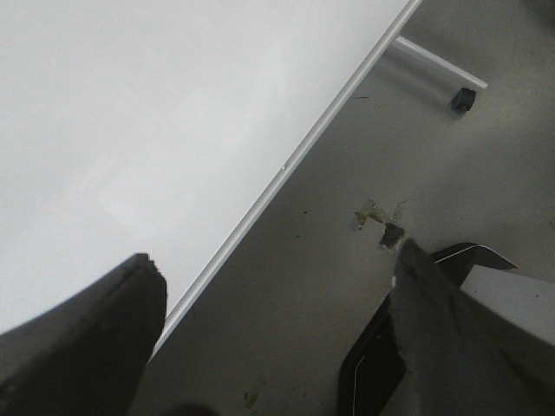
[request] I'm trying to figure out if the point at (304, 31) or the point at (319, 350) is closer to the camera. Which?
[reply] The point at (304, 31).
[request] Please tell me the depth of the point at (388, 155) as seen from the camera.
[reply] Roughly 115.9 centimeters.
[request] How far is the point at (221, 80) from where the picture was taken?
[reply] Roughly 38.1 centimeters.
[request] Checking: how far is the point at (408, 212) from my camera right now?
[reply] Roughly 111.2 centimeters.
